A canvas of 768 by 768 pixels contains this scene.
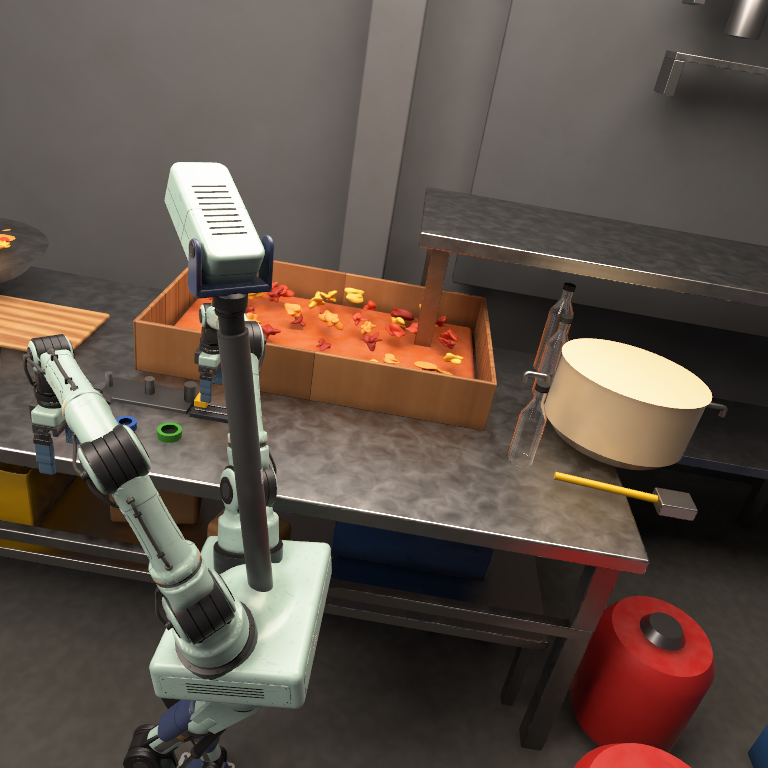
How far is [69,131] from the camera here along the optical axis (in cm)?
313.7

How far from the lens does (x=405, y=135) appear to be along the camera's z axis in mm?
2764

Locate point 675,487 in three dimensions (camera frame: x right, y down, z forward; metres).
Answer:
(1.532, 0.544, 3.586)

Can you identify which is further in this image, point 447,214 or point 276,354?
point 447,214

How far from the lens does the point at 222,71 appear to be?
2.957 m

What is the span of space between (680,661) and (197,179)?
1899 millimetres

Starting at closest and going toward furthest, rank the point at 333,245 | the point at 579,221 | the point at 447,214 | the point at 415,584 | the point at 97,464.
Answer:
1. the point at 97,464
2. the point at 415,584
3. the point at 447,214
4. the point at 579,221
5. the point at 333,245

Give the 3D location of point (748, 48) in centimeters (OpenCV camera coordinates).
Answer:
(140.9, -129.7, 263.7)

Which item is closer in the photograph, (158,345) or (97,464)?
(97,464)

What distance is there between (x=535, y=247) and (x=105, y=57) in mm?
2094

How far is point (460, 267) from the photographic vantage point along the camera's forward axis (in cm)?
315.8

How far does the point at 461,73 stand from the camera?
2.882 meters

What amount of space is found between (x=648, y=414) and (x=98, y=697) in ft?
6.071

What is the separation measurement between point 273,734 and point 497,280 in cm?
208.5

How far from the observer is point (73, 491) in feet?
7.674

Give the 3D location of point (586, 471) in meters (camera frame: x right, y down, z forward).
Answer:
(0.595, 0.257, 2.005)

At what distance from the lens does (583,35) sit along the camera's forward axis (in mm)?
2663

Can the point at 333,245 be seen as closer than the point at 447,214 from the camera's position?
No

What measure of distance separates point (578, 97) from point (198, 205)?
7.183 ft

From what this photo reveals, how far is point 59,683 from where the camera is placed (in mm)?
2123

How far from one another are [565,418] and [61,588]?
72.77 inches

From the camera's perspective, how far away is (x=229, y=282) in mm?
1100

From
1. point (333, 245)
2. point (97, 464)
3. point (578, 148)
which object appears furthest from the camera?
point (333, 245)
